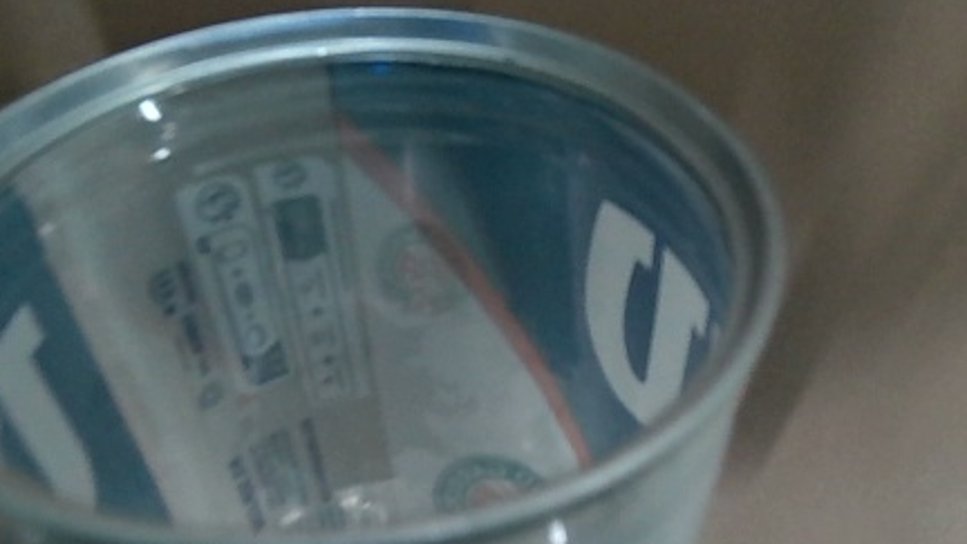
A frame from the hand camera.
Operator: What's the grasp width for the blue label in millimeters?
Robot: 33 millimetres.
Operator: depth from camera for the blue label
I need it in millimeters.
Robot: 132 millimetres.
